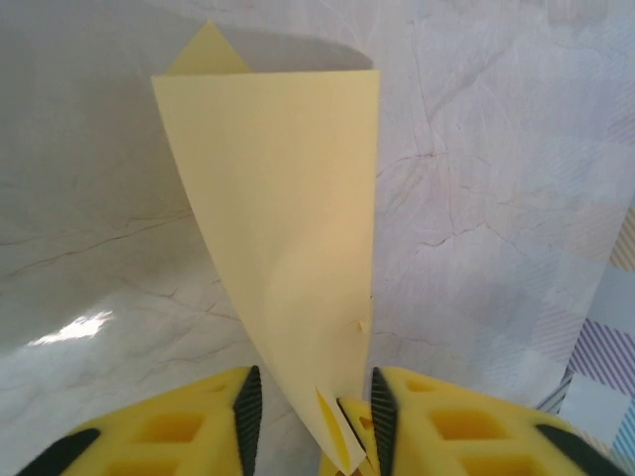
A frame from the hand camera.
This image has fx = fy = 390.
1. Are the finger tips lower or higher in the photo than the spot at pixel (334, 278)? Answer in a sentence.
The finger tips are lower in the photo.
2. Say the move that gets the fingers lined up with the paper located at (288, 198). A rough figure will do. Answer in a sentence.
Relative to where the gripper currently aims, the paper located at (288, 198) lies 1 centimeter to the left and 3 centimeters up.
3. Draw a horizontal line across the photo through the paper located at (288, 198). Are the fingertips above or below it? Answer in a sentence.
In the photo, the fingertips are below the paper located at (288, 198).
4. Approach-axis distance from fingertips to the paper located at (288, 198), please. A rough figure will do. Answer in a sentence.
Along the gripper's pointing direction, the paper located at (288, 198) lies ahead of the fingertips by 5 centimeters.
